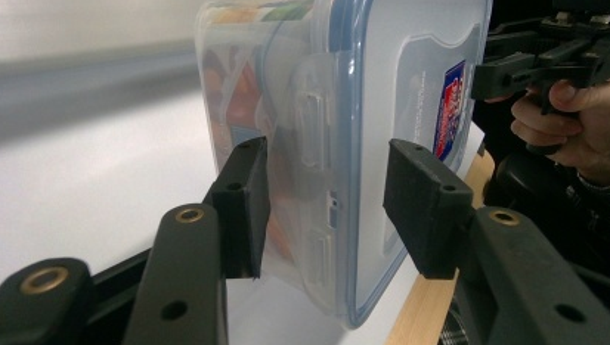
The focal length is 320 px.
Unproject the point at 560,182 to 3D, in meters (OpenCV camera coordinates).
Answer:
(0.305, 0.011, 0.377)

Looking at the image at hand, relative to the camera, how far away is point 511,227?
0.072 meters

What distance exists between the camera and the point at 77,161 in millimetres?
177

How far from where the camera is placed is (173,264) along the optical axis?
0.202ft

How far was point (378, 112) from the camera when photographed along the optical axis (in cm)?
12.5

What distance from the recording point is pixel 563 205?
0.361 metres

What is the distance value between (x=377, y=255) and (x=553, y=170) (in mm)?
362

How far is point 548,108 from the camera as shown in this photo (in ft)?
0.796

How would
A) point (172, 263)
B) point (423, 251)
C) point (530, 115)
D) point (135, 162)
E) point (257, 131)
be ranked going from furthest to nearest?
1. point (530, 115)
2. point (135, 162)
3. point (257, 131)
4. point (423, 251)
5. point (172, 263)

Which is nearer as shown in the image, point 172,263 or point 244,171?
point 172,263

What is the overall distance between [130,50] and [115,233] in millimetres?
131

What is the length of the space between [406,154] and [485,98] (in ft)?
0.482

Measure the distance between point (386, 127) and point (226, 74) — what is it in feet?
0.241

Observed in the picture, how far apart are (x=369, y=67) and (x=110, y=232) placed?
151 mm

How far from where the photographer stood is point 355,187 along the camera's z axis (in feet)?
0.374

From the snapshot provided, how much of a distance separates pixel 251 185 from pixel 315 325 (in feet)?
0.451

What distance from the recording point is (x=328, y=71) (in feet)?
0.325

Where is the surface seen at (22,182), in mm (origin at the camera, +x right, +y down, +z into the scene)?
(-140, 5, 158)

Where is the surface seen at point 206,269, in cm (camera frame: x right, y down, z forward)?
(-1.9, 1.8, 6.1)

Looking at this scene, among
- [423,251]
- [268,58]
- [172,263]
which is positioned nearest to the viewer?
[172,263]

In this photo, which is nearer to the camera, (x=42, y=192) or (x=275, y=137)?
(x=275, y=137)

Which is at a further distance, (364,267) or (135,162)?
(135,162)

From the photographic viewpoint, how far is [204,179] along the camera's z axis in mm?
211
